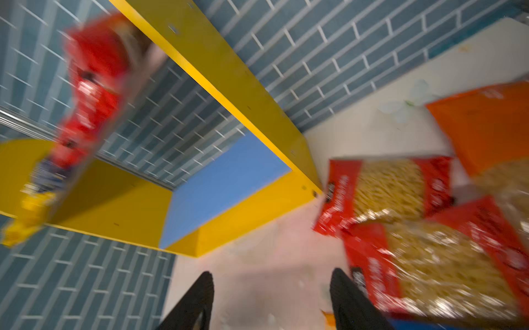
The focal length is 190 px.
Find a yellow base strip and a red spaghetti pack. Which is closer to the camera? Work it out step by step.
Yellow base strip: at (175, 24), depth ≈ 23.9 cm
Red spaghetti pack: at (395, 189), depth ≈ 32.6 cm
Compare the depths: 23.9 < 32.6
Closer: yellow base strip
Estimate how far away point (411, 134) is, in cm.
39.3
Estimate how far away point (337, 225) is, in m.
0.36
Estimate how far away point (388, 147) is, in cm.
41.2
